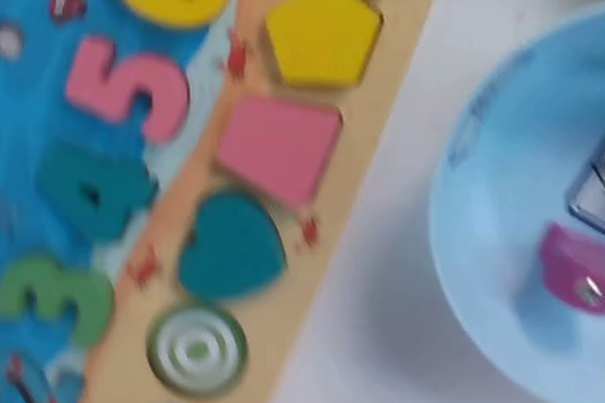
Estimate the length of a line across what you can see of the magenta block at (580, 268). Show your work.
Physical size ≈ 2.2 cm
Endpoints: (568, 303), (592, 239)
Size in pixels = √((592 − 568)² + (303 − 239)²) = 68 px
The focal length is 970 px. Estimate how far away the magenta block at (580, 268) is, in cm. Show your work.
Distance from the camera = focal length × physical size / size in pixels = 970 × 2.2 / 68 = 31.4 cm
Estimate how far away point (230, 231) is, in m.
0.320
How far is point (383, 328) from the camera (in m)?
0.324
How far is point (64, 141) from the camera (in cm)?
32.9
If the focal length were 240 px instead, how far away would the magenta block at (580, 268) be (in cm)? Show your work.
Distance from the camera = focal length × physical size / size in pixels = 240 × 2.2 / 68 = 7.8 cm
